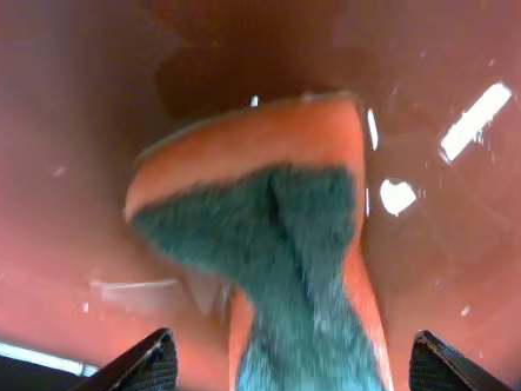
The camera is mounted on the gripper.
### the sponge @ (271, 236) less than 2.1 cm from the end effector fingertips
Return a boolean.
false

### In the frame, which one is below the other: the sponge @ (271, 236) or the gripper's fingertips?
the gripper's fingertips

